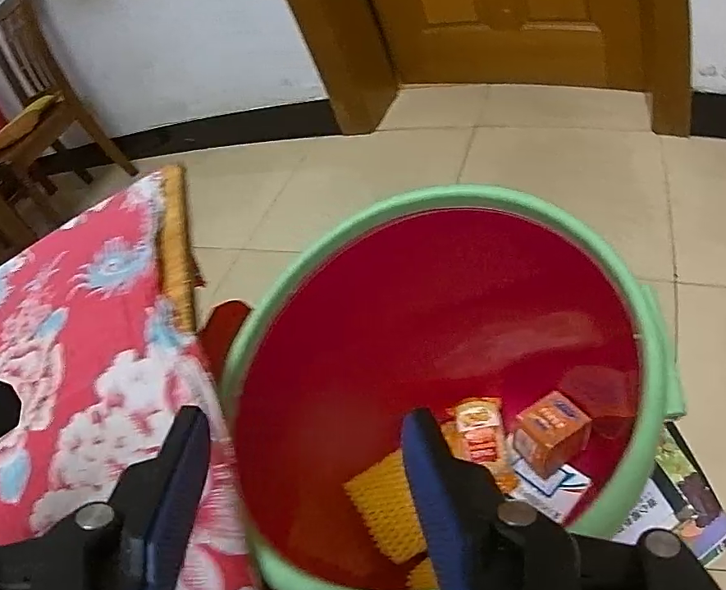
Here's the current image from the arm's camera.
- the red bucket near x=477, y=305 depth from viewpoint: 36 cm
- the spot at pixel x=647, y=444 depth (from camera): 17 cm
- measured depth of the spot at pixel x=407, y=537: 37 cm
- distance between the spot at pixel x=492, y=583 and the red bucket near x=477, y=305: 30 cm
- estimated depth of the spot at pixel x=543, y=406: 39 cm
- estimated depth of the spot at pixel x=108, y=127: 179 cm
- camera depth of the spot at pixel x=492, y=583: 7 cm
